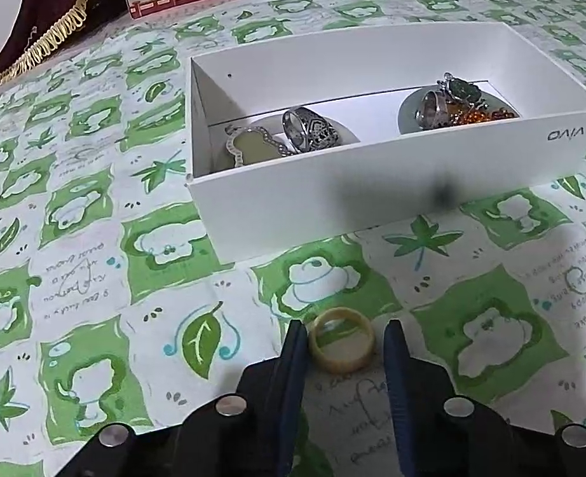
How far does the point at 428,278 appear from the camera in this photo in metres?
0.14

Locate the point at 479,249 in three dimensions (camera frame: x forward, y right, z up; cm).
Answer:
(14.3, 7.4, -0.5)

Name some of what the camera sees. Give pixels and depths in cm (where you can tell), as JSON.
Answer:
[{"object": "pendant", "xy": [250, 147], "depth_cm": 17.5}, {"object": "cream ring", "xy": [341, 340]}, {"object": "white box", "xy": [471, 159], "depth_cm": 13.8}]

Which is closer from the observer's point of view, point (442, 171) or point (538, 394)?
point (538, 394)

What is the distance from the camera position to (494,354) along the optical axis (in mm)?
115

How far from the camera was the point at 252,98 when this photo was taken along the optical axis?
200mm

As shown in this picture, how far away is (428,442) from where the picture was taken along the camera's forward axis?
0.228 feet

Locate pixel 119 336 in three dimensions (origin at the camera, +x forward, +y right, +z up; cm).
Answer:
(13.3, -6.5, -3.6)

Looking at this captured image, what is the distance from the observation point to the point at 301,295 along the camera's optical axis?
5.51 inches

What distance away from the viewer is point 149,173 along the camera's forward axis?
0.19 m

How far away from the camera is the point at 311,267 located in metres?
0.15

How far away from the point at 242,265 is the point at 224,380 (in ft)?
0.15

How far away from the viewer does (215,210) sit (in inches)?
5.11

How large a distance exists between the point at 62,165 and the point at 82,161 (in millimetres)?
17

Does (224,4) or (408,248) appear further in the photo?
(224,4)

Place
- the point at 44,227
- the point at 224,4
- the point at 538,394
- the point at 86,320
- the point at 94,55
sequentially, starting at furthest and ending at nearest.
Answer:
the point at 224,4, the point at 94,55, the point at 44,227, the point at 86,320, the point at 538,394

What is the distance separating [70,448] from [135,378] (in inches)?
1.49

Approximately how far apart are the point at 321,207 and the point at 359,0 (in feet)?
0.94
